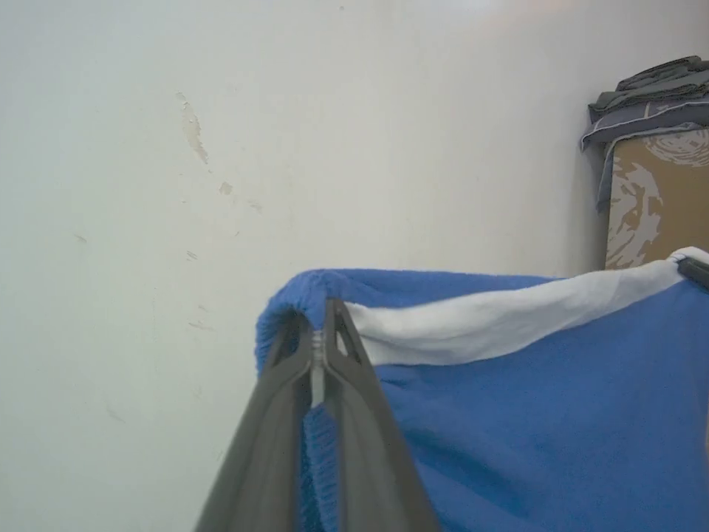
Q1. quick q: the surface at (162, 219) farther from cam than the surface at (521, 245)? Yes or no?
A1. No.

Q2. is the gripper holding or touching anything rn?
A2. Yes, its jaws are on a piece of cloth, near one corner.

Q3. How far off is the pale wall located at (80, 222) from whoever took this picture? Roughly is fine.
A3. Roughly 40 centimetres.

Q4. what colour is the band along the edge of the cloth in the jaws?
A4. The band is white.

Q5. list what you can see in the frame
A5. A blue and white cloth, dark gripper jaws, a pale surface with scuff marks, a stack of folded grey fabric, a brown patterned item under it, and a dark tip at the right edge.

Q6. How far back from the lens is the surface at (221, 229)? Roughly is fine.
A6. Roughly 49 centimetres.

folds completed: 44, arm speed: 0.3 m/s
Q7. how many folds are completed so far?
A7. 44 folds are completed.

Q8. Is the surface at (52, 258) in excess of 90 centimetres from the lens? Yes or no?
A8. No.

